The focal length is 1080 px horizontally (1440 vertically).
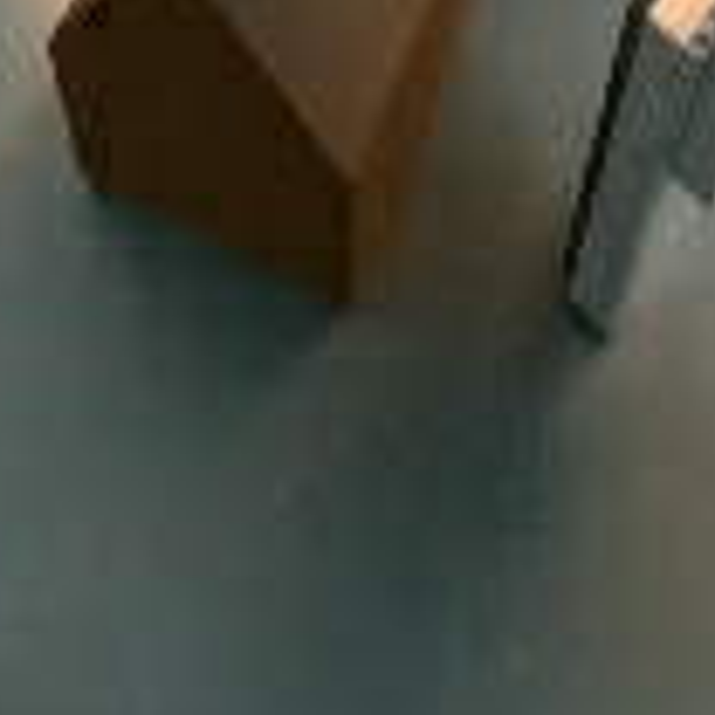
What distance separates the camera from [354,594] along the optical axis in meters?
0.118

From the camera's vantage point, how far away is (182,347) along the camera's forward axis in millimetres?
130

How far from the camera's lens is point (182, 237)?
136 mm

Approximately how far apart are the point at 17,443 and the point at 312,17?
0.051m

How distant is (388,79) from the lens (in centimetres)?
11.8

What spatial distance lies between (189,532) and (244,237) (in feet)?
0.088

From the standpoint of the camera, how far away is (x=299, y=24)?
11.0 cm

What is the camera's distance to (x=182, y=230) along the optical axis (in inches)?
5.24

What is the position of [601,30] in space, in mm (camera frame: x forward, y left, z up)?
(149, -34, 35)

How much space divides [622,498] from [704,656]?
0.015m

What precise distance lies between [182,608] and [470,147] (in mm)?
58

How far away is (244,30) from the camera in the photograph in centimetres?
10.6

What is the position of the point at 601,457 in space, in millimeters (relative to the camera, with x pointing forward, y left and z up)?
(125, -28, -8)

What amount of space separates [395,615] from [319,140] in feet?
0.127

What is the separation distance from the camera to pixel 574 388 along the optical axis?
0.420ft

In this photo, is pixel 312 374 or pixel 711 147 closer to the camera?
pixel 711 147

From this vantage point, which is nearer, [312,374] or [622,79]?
[622,79]

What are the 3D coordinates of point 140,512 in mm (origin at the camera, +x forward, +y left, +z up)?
(122, 24, -13)

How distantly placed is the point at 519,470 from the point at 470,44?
0.047 meters

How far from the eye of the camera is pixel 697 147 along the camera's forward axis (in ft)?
0.344
